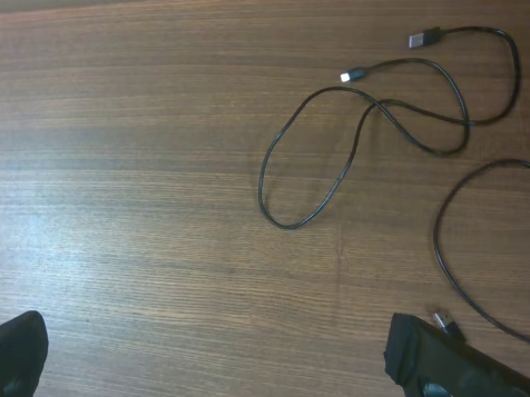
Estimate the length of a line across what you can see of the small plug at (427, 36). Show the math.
Real span: about 3.6 cm
Opposite edges: (409, 43), (442, 32)
Span in pixels = sqrt((442 - 409)^2 + (43 - 32)^2) = 35 px
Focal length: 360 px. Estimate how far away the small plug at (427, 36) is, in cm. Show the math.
Depth = focal length * real span / span in pixels = 360 * 3.6 / 35 = 37.0 cm
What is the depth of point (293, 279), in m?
0.333
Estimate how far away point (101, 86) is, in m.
0.433
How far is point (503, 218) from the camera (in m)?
0.321
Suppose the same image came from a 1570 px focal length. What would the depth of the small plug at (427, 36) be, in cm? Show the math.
Depth = focal length * real span / span in pixels = 1570 * 3.6 / 35 = 161.5 cm
